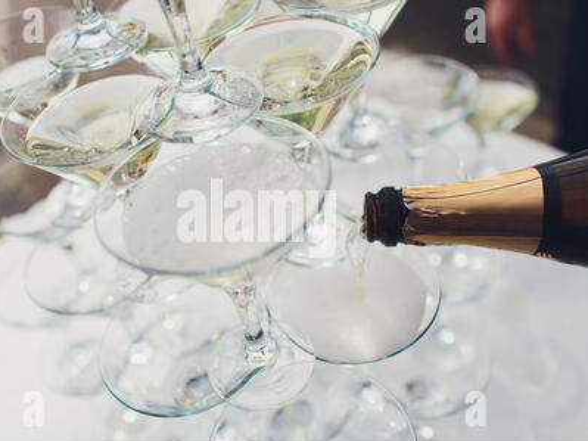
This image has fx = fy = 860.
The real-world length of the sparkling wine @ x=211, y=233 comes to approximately 9 cm.
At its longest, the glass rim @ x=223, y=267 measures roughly 10 cm.
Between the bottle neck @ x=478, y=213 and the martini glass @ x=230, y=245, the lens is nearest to the martini glass.
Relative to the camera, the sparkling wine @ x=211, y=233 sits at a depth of 39 cm.
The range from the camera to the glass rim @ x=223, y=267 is 36 cm.
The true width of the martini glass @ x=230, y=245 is 10 cm.
